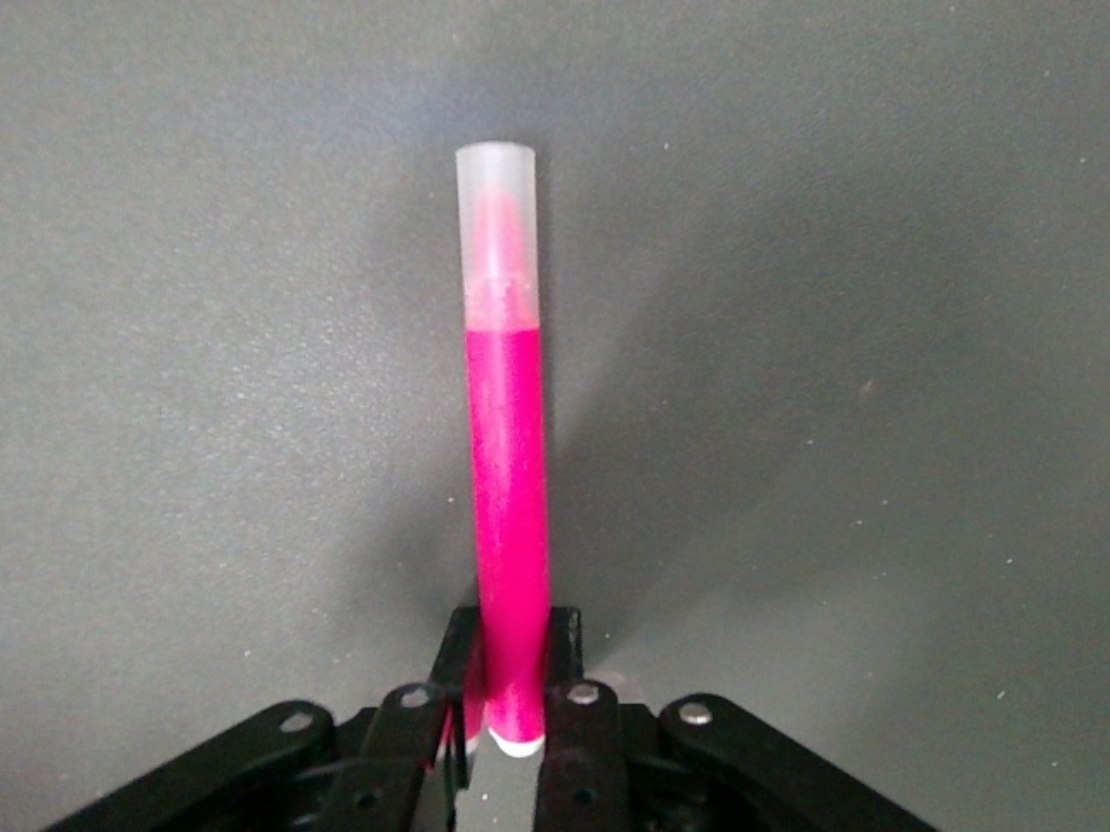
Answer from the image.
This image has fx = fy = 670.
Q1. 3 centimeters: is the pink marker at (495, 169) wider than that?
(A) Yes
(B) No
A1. B

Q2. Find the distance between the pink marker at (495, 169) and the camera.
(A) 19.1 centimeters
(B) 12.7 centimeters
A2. B

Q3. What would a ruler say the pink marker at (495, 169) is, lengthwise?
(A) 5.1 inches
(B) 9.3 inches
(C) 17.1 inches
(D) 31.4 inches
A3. A

